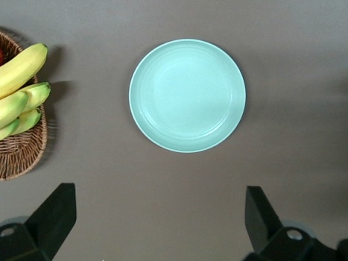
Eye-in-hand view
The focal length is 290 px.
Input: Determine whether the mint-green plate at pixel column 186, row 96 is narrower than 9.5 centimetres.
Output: No
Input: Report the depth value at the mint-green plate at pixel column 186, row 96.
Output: 51.5 centimetres
